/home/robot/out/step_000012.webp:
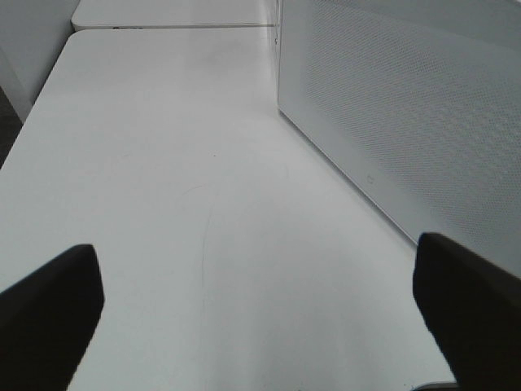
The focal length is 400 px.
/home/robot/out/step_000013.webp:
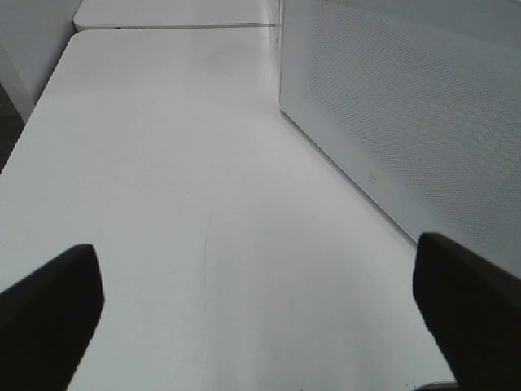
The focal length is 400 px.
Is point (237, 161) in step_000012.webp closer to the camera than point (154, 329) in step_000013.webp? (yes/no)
No.
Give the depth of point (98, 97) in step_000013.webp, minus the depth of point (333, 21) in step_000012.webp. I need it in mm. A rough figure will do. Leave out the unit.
202
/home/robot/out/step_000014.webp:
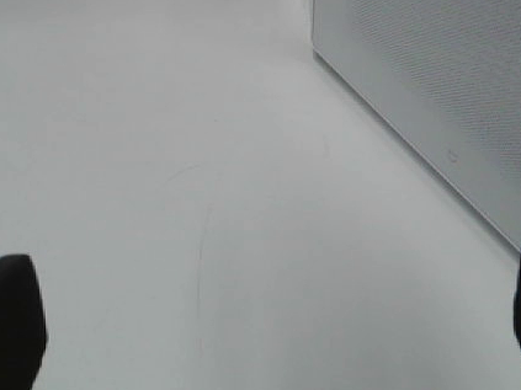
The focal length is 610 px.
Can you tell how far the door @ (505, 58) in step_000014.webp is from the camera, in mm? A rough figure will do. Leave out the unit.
341
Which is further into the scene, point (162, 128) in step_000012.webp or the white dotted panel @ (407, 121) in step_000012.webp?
point (162, 128) in step_000012.webp
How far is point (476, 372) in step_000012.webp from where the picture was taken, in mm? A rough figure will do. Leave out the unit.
94
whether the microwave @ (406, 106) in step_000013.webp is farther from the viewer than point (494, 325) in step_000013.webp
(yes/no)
Yes.
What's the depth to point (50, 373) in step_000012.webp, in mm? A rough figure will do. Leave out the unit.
94
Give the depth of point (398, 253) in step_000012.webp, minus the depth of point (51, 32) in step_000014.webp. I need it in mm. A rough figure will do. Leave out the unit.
-169
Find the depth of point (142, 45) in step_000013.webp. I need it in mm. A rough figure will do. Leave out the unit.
676
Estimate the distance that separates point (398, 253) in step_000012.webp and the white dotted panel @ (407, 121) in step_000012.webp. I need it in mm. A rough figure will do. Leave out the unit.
141
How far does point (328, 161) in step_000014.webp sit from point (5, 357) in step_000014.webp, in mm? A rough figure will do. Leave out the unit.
380
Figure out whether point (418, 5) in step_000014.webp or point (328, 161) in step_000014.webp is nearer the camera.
point (418, 5) in step_000014.webp
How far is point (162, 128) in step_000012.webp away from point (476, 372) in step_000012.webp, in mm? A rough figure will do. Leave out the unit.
492
